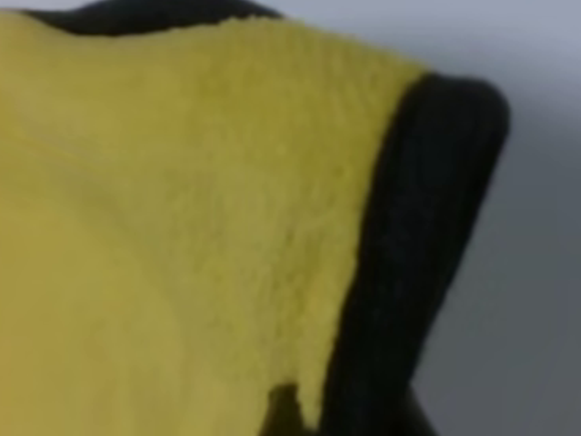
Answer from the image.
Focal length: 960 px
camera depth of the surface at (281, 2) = 8.4 inches.
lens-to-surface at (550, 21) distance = 8.4 inches.
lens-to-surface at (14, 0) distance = 8.6 inches.
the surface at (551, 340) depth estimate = 8.9 inches.
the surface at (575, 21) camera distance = 8.4 inches.
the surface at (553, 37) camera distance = 8.4 inches.
